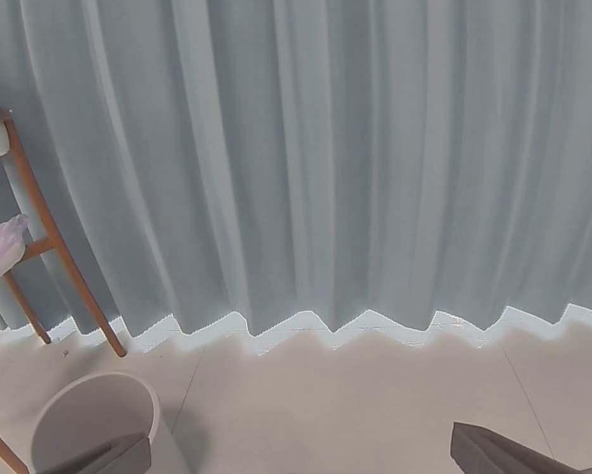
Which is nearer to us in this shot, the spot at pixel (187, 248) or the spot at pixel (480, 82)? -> Closer: the spot at pixel (480, 82)
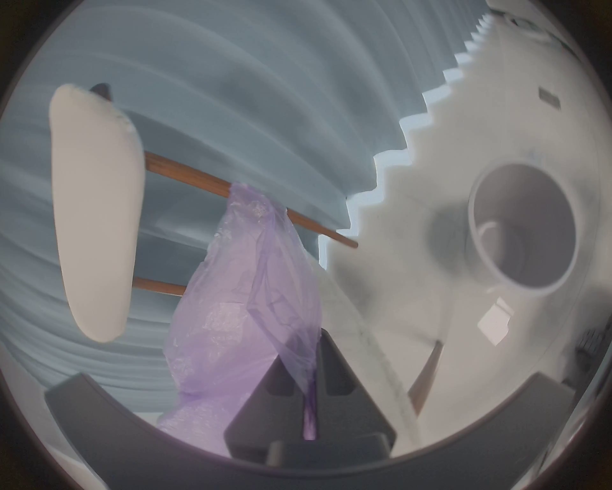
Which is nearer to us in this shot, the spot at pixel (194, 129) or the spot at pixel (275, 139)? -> Closer: the spot at pixel (194, 129)
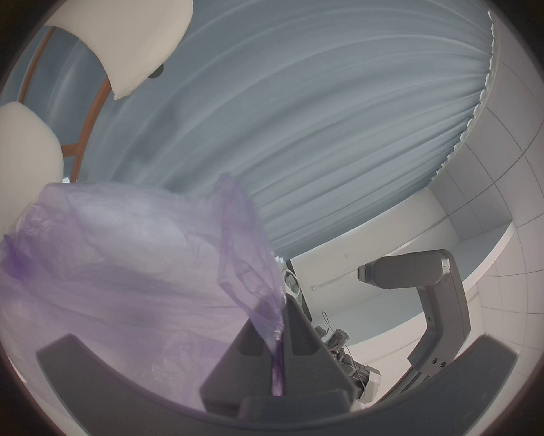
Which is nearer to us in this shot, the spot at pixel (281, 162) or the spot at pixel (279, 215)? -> Closer: the spot at pixel (281, 162)
